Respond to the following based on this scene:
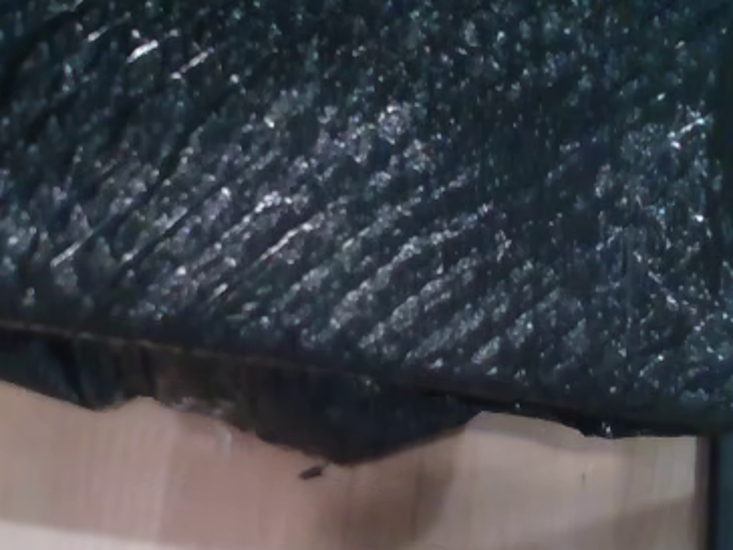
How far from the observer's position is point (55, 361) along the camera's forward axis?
0.312 meters

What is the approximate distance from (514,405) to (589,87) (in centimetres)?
7.3

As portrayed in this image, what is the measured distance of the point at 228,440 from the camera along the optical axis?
1.084ft

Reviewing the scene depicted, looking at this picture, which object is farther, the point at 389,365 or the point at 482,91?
the point at 482,91

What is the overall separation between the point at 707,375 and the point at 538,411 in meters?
0.035

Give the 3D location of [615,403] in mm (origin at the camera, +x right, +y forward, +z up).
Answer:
(51, 255, -27)

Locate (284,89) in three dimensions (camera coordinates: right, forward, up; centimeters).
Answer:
(-1.7, 26.3, 3.9)

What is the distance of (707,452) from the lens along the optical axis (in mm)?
356

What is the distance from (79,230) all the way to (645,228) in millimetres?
119

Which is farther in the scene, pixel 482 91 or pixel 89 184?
pixel 482 91

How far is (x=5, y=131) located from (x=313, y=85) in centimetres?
6.5

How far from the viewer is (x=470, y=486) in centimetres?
33.9

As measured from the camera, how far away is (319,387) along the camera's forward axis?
287 millimetres

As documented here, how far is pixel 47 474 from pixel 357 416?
0.088 m

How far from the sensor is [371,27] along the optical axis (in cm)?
27.4

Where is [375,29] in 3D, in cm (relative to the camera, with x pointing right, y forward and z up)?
(0.2, 27.4, 5.4)

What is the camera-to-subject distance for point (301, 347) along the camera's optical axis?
24.7cm

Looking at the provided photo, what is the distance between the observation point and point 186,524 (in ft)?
1.054

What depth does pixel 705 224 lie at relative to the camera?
0.884 feet

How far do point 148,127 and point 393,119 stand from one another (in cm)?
5.2
